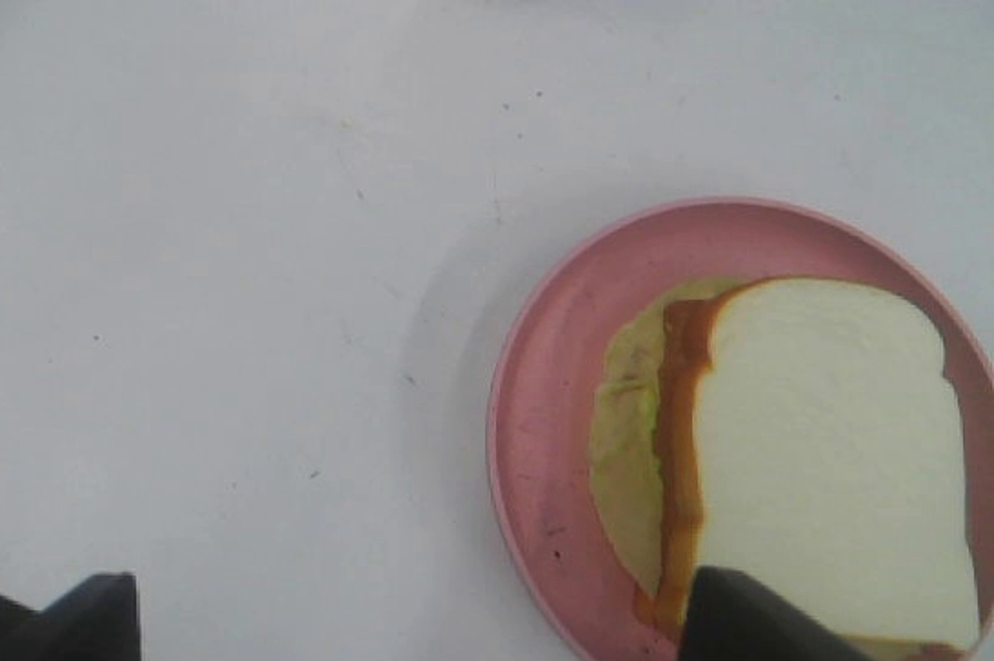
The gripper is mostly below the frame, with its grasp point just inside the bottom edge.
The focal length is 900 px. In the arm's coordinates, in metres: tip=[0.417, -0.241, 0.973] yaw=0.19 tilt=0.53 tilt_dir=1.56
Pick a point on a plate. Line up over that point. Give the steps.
Plate: at (540, 418)
Spot straight below the gripper: (327, 573)
Error right in the image ≈ 0.083 m
Error up in the image ≈ 0.060 m
Image right, in the arm's axes = (cos(yaw), sin(yaw)) = (cos(0.19), sin(0.19)) = (0.982, 0.189)
Image up, in the arm's axes = (-sin(yaw), cos(yaw)) = (-0.189, 0.982)
Move = error right × image right + error up × image up = 0.083 × (0.982, 0.189) + 0.060 × (-0.189, 0.982) = (0.070, 0.075) m
New position = tip + move = (0.417, -0.241) + (0.070, 0.075) = (0.487, -0.166) m
Distance to move = √(0.070² + 0.075²) = 0.103 m
Lined up already (within 0.02 m)? 0.103 ≥ 0.02, so no
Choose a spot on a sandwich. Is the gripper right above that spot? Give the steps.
Sandwich: at (822, 471)
Spot straight below the gripper: (327, 573)
Error right in the image ≈ 0.167 m
Error up in the image ≈ 0.037 m
Image right, in the arm's axes = (cos(yaw), sin(yaw)) = (cos(0.19), sin(0.19)) = (0.982, 0.189)
Image up, in the arm's axes = (-sin(yaw), cos(yaw)) = (-0.189, 0.982)
Move = error right × image right + error up × image up = 0.167 × (0.982, 0.189) + 0.037 × (-0.189, 0.982) = (0.157, 0.068) m
New position = tip + move = (0.417, -0.241) + (0.157, 0.068) = (0.574, -0.173) m
Distance to move = √(0.157² + 0.068²) = 0.171 m
Lined up (within 0.02 m)? 0.171 ≥ 0.02, so no
